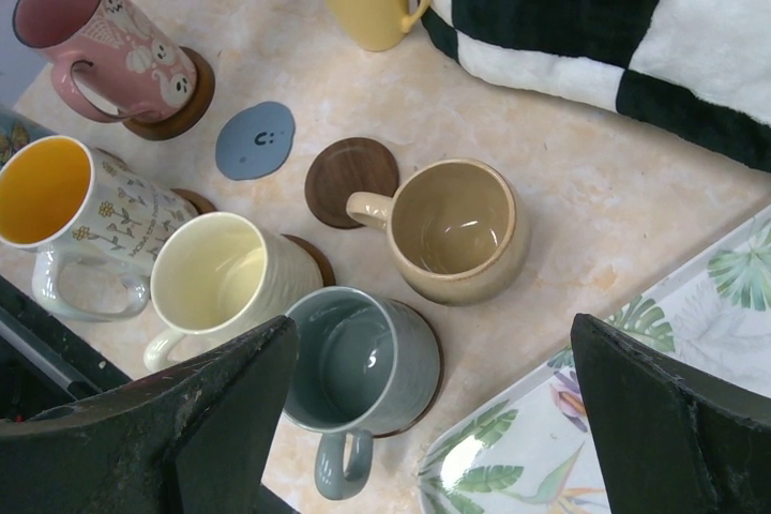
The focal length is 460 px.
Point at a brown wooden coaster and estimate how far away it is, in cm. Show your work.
Location: (356, 166)
Opposite edges: (314, 214), (384, 146)
Size in pixels = √((384 − 314)² + (214 − 146)²) = 98 px
True size ≈ 8.9 cm
Distance from the camera = focal length × true size / size in pixels = 460 × 8.9 / 98 = 41.8 cm
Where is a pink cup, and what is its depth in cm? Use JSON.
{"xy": [109, 50], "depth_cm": 38.8}
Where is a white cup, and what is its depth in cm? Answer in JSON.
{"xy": [232, 273], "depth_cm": 40.0}
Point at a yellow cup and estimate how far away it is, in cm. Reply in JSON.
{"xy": [377, 21], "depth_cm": 42.1}
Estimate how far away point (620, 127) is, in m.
0.395
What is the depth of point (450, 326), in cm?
37.6
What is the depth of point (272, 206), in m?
0.437
